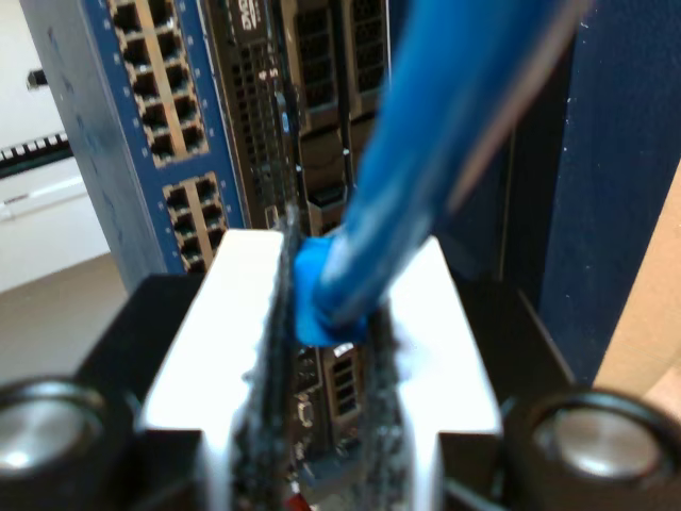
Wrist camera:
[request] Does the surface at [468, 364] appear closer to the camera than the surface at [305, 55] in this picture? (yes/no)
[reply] yes
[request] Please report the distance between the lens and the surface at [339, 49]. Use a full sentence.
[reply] Measured from the camera, the surface at [339, 49] is 0.305 m away.
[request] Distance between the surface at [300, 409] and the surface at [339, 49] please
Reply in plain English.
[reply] Straight-line distance, the surface at [300, 409] to the surface at [339, 49]: 0.212 m.
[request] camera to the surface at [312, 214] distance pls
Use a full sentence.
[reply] From the viewpoint of this photo, the surface at [312, 214] is 0.354 m away.
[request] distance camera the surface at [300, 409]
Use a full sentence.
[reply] Seen from the camera, the surface at [300, 409] lies at a depth of 0.395 m.
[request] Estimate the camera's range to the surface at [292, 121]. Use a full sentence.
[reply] The surface at [292, 121] appears at a camera distance of 0.314 m.
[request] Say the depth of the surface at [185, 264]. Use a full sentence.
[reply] From where the picture was taken, the surface at [185, 264] is about 0.323 m away.
